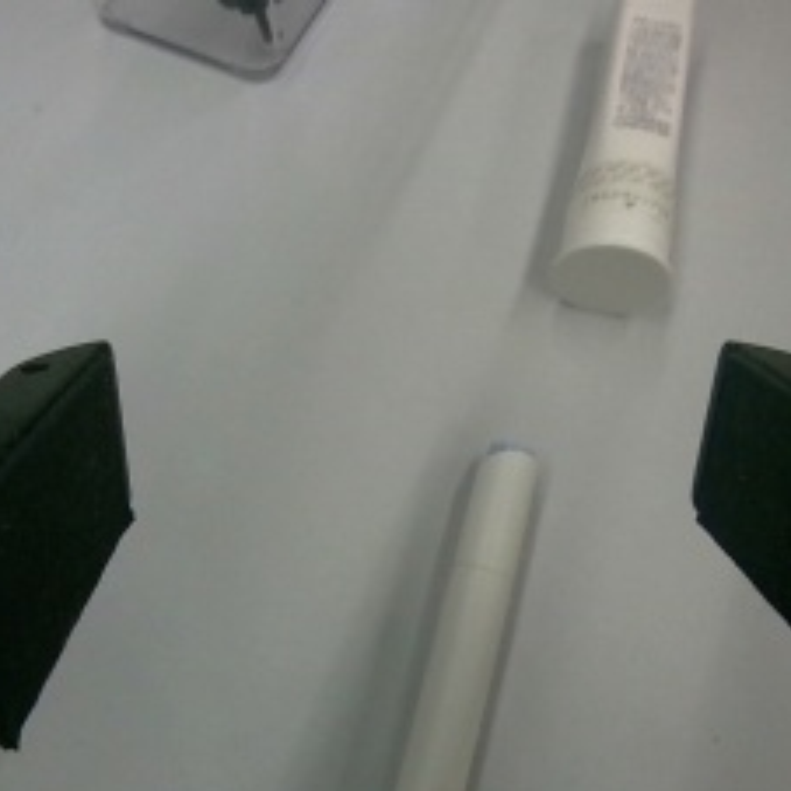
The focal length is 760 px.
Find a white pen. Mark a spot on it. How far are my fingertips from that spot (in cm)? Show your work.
Where the fingertips would meet: pixel (428, 433), depth ≈ 11.2 cm
White pen: pixel (467, 645), depth ≈ 15.0 cm
Ahead = object depth - fingertip depth = 15.0 - 11.2 = 3.8 cm
Right of the fingertips ≈ 1.1 cm
Down from the fingertips ≈ 4.2 cm
Distance = sqrt(ahead^2 + right^2 + down^2) = sqrt(3.8^2 + 1.1^2 + 4.2^2) = 5.8 cm
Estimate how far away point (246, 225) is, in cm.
19.7
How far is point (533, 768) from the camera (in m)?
0.150
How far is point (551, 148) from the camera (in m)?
0.203
